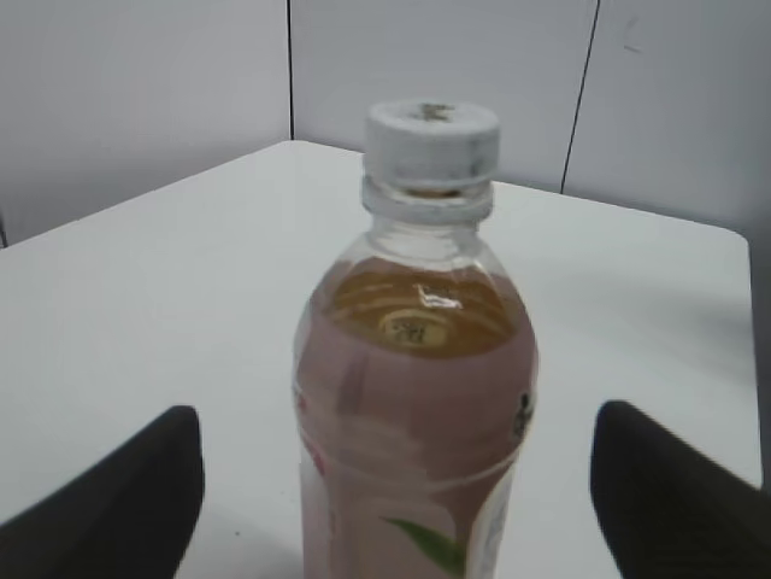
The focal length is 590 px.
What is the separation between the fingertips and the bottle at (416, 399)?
Around 1.0 centimeters

